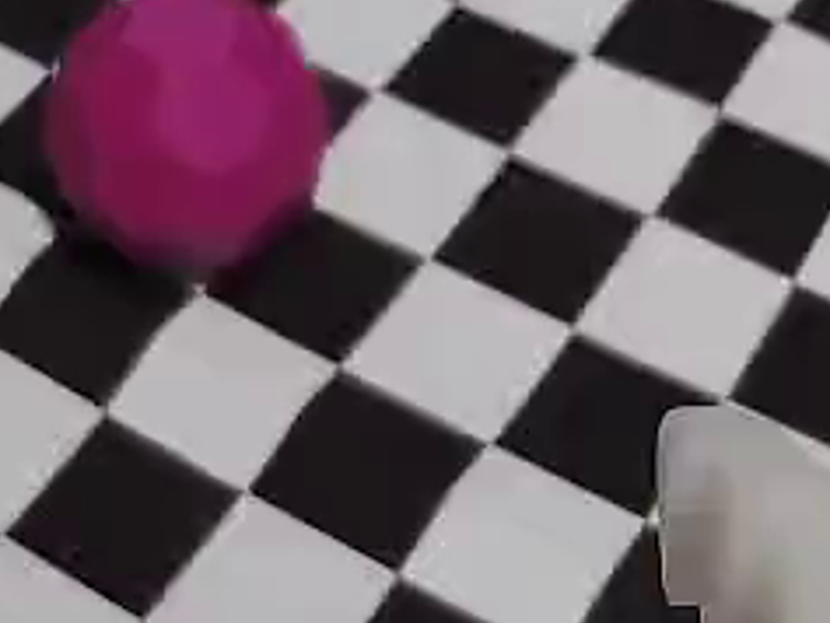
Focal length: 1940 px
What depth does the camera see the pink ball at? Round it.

I'd say 21 cm.

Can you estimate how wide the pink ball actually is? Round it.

Just about 3 cm.

